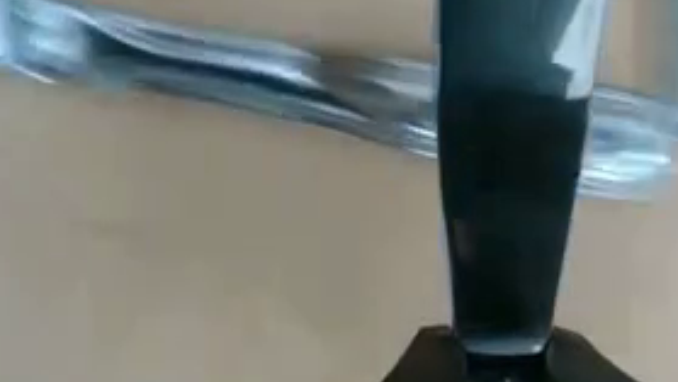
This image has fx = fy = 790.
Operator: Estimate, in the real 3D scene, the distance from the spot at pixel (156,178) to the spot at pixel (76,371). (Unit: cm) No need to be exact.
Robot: Approximately 4cm.
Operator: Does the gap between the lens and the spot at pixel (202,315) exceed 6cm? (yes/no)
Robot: yes
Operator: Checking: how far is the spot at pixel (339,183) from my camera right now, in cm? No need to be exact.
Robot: Approximately 13cm.
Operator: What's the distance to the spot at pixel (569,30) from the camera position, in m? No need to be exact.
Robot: Depth: 0.07m.
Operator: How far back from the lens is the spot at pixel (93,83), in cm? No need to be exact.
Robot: Close to 12cm.
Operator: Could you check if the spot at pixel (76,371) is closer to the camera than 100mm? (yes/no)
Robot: no
